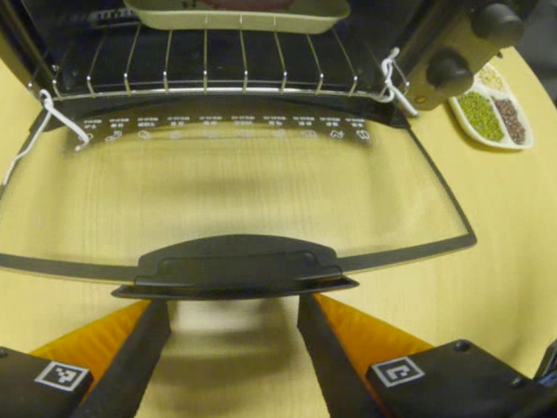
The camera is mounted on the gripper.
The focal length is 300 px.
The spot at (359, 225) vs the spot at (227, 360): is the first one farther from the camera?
yes
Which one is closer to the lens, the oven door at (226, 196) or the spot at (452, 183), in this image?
the oven door at (226, 196)
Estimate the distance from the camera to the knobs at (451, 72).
approximately 16.7 centimeters
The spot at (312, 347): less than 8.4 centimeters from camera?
no
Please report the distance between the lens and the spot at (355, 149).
approximately 23.0 centimeters
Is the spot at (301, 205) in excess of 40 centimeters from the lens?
no
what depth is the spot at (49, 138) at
approximately 17.8 centimeters
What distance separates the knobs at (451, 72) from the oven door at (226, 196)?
approximately 19.3 centimeters
